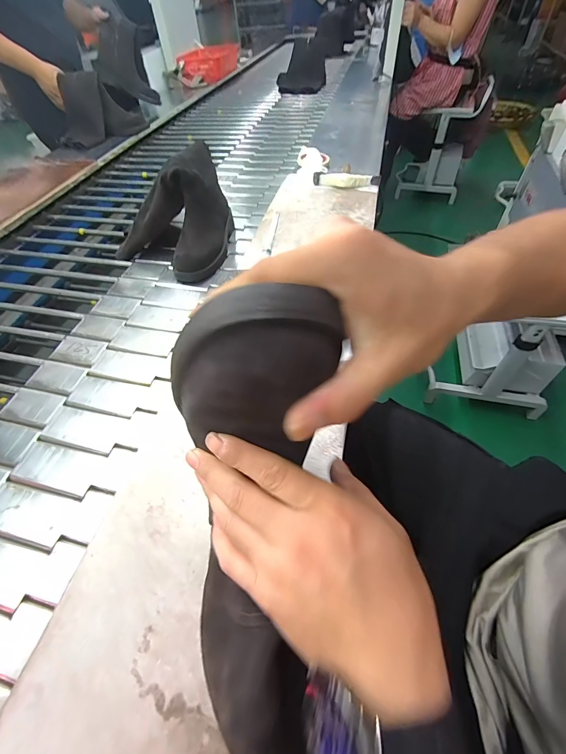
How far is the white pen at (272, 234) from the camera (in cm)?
57.1
